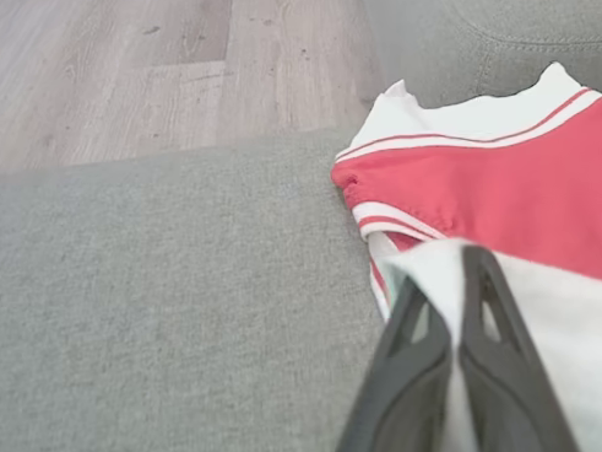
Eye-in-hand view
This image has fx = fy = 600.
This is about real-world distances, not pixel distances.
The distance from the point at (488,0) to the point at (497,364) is 50.6 centimetres.
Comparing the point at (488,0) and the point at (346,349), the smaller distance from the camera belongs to the point at (346,349).
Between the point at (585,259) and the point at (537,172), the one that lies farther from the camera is the point at (537,172).
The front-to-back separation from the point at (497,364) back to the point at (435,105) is 48.0 centimetres.
